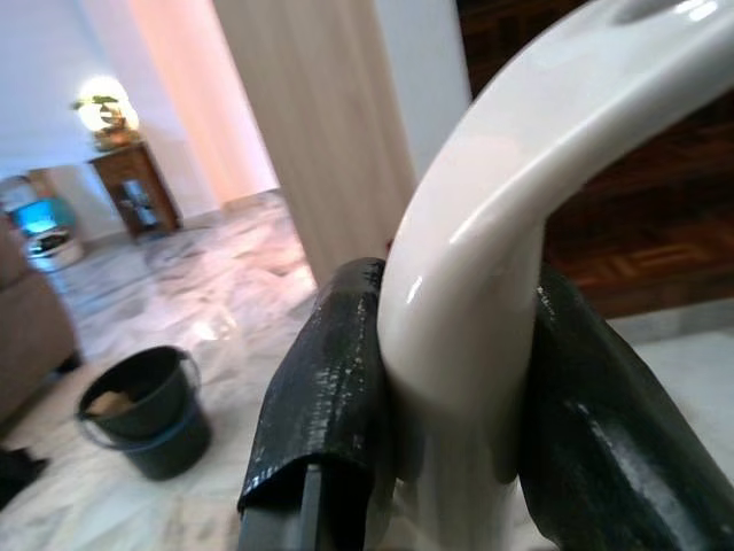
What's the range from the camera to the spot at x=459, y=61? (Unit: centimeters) 88.7cm.
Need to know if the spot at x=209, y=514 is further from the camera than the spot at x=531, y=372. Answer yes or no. Yes.
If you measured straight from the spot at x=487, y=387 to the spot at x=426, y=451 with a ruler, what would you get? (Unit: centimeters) 1.5cm.
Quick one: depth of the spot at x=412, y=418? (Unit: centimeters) 6.3cm.
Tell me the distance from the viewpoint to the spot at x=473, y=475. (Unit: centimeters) 6.7cm.
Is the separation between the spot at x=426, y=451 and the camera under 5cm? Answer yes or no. No.
